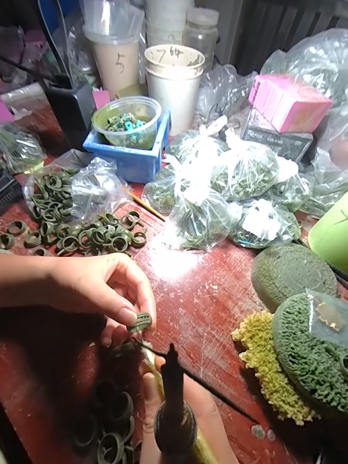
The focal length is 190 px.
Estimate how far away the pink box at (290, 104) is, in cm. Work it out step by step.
Edge pixels: (249, 102), (332, 102)
Real size ≈ 14.7 cm
Size in the image = 332 - 249 = 83 px
Depth = focal length × real size / size in the image = 190 × 14.7 / 83 = 33.7 cm
